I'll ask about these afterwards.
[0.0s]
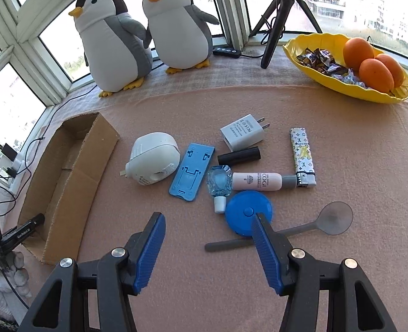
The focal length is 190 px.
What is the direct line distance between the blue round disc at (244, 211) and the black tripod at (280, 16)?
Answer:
~333 mm
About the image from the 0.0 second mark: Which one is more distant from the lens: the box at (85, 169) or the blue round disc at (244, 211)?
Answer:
The box
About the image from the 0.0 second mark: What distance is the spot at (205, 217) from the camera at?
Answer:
~209 mm
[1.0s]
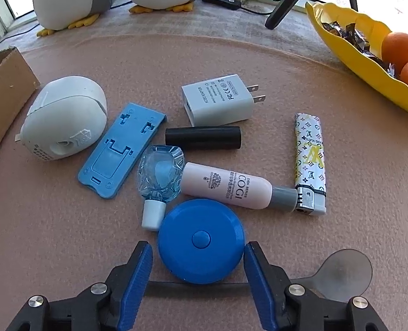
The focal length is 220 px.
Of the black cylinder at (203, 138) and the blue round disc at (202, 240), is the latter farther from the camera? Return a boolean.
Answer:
False
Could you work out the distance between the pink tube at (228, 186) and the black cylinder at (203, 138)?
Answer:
~40 mm
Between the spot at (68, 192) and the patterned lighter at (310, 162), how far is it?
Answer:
~177 mm
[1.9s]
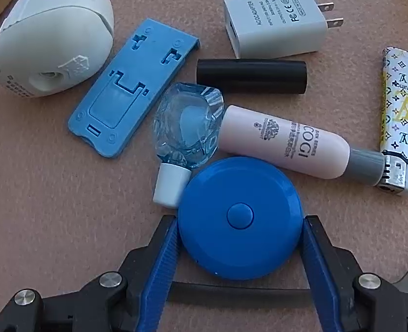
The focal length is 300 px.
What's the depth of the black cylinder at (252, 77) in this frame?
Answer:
~132 mm
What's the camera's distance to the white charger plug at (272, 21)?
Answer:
~129 mm
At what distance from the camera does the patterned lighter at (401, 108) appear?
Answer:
~121 mm
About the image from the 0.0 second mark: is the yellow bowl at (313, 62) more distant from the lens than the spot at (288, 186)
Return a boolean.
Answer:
True
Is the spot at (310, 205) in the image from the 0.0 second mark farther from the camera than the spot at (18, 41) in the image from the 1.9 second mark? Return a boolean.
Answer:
True
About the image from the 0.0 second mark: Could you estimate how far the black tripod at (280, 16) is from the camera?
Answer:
~238 mm
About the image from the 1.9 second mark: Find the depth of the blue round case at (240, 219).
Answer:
~112 mm
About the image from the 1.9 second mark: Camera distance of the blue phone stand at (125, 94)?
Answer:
~145 mm
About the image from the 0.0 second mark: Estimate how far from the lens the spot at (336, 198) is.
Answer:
~175 mm
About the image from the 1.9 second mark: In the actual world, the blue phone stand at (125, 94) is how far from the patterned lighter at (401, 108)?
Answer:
~137 mm
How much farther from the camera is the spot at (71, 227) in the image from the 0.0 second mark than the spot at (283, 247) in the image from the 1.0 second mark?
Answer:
89 mm
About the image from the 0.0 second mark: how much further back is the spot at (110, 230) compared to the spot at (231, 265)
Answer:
~58 mm
